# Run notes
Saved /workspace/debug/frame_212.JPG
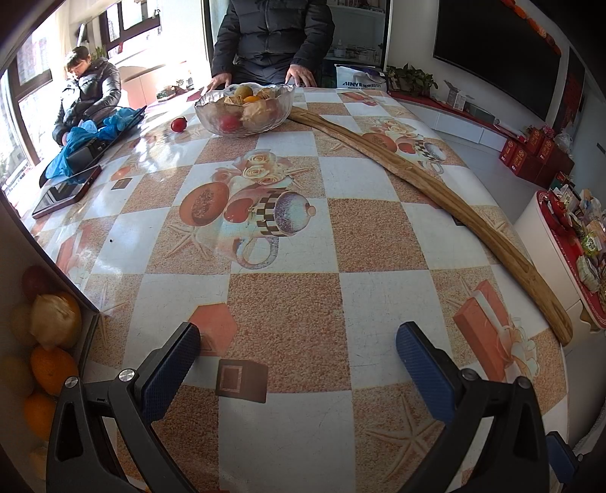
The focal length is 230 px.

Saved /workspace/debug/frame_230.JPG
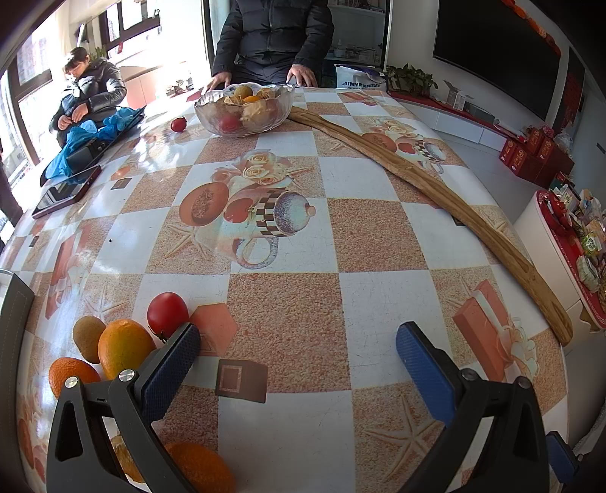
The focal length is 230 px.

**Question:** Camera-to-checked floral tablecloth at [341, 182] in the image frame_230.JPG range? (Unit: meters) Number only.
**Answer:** 0.184

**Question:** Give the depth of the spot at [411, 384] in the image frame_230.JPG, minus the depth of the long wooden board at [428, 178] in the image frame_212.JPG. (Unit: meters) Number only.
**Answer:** -0.082

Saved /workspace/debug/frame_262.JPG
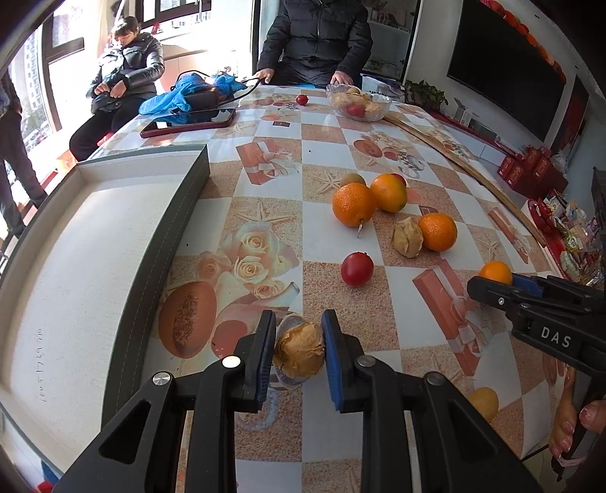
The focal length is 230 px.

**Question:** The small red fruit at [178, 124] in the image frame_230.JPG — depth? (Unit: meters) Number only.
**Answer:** 0.259

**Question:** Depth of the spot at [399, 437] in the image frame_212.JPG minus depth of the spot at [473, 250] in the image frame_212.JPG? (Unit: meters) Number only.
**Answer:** -0.064

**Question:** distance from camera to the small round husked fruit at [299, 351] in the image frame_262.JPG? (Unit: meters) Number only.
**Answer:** 0.099

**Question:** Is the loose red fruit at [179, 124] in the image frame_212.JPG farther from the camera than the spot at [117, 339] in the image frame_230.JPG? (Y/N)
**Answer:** Y.

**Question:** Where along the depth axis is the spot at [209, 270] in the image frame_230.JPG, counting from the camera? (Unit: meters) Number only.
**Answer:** 0.135

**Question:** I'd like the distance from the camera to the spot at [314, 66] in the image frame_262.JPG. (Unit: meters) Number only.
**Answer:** 0.873

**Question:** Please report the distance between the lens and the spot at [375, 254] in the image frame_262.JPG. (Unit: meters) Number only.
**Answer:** 0.175

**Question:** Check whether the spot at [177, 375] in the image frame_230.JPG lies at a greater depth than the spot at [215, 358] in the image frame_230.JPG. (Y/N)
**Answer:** N.

